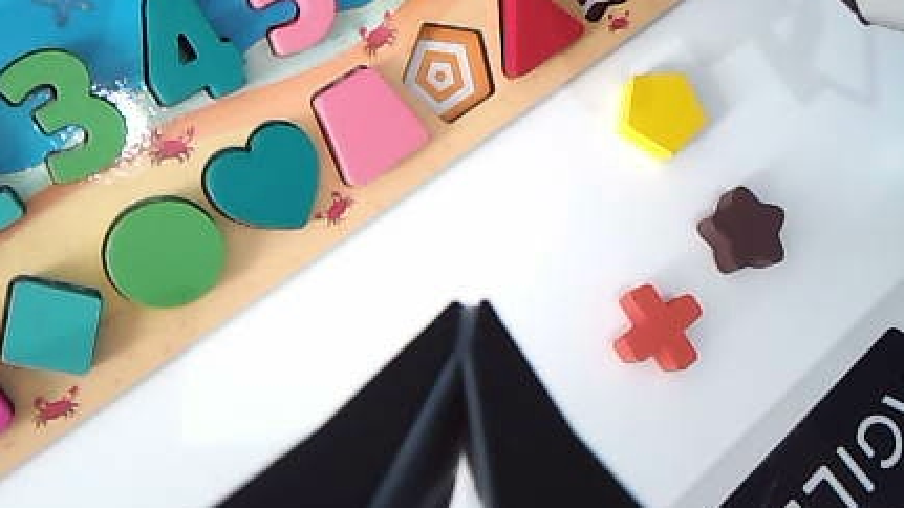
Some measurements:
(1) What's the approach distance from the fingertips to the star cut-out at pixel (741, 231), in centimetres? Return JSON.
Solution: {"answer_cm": 21.5}
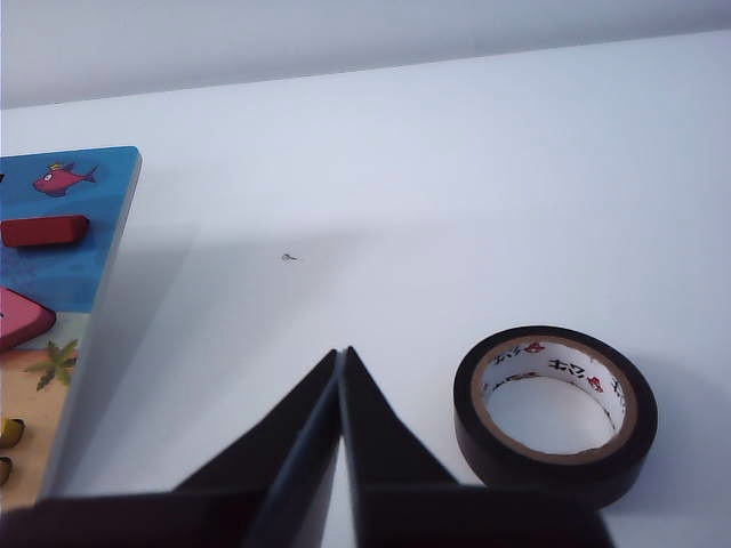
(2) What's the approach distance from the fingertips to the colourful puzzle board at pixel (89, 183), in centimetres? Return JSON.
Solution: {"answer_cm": 12.7}
